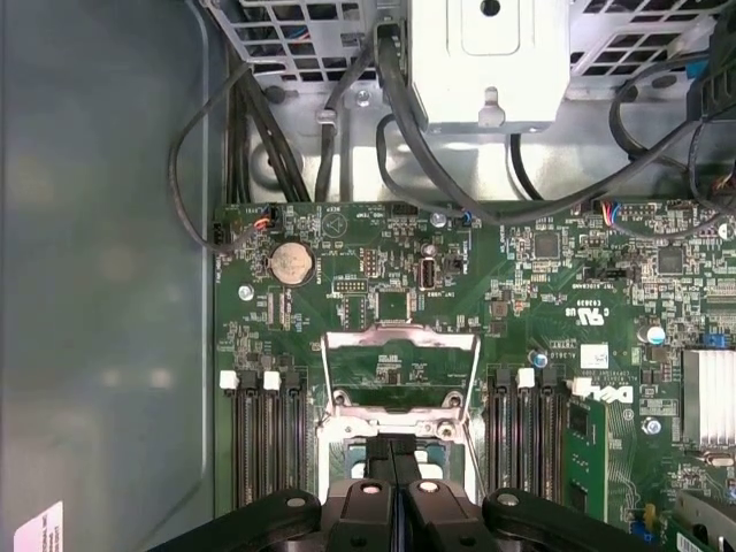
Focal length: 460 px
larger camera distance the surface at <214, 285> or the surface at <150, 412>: The surface at <214, 285>
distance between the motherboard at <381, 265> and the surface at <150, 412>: 12 cm
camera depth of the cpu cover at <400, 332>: 22 cm
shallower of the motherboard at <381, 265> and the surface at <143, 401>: The surface at <143, 401>
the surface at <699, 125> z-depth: 20 cm
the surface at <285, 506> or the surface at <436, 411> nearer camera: The surface at <285, 506>
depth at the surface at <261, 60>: 21 cm
